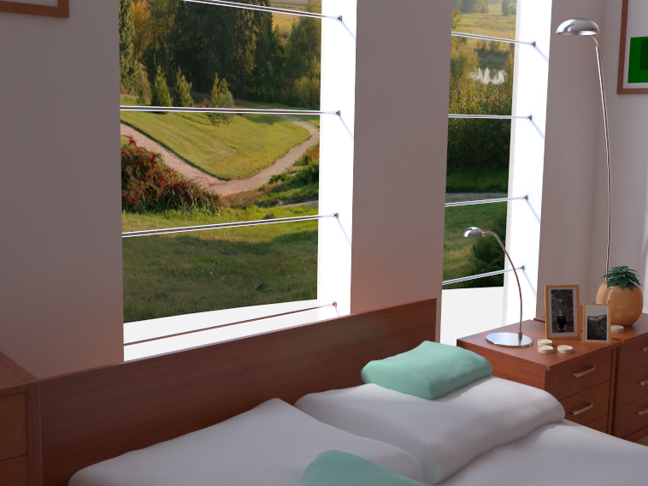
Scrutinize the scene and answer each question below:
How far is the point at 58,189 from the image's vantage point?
2.03 meters

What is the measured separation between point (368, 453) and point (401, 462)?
84mm

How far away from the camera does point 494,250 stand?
5.61 metres

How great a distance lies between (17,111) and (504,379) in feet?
5.26

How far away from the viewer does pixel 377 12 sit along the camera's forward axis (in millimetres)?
2687

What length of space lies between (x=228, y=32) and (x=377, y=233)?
2308 mm

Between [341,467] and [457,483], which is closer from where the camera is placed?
[341,467]

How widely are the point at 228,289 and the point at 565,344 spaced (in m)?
2.66

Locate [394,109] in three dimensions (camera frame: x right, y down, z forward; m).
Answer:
(0.26, -0.50, 2.81)

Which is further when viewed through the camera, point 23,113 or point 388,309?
point 388,309

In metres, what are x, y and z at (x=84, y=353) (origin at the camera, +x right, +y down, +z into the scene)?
(-0.67, 0.31, 2.14)

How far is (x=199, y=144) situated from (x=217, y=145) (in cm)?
12

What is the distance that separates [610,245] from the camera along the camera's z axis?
12.4 ft

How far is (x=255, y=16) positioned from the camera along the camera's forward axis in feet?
15.3

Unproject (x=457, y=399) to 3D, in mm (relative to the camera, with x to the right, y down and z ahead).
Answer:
(386, 449, 2207)

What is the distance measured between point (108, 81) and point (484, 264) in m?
4.00

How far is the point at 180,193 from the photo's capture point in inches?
181

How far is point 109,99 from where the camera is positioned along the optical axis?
2.08 metres

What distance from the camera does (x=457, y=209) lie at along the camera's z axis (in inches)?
216

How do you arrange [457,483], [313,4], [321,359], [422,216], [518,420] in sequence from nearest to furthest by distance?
[457,483]
[518,420]
[321,359]
[422,216]
[313,4]

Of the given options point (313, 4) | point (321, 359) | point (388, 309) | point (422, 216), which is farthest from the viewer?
point (313, 4)

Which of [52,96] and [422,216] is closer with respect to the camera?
[52,96]

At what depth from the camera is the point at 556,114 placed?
350cm
